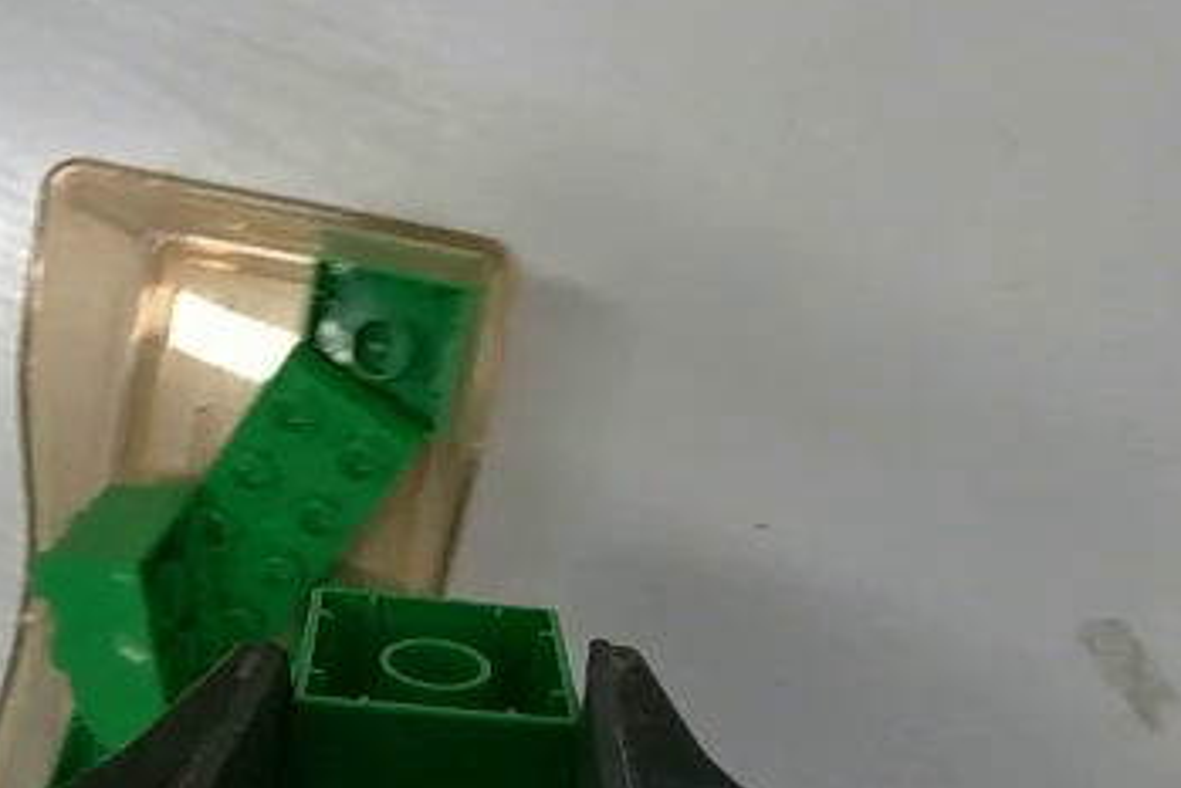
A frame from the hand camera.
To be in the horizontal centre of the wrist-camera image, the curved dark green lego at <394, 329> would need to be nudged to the right.
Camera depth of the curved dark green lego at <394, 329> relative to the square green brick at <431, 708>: farther.
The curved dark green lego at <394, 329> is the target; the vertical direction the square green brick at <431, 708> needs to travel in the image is up.
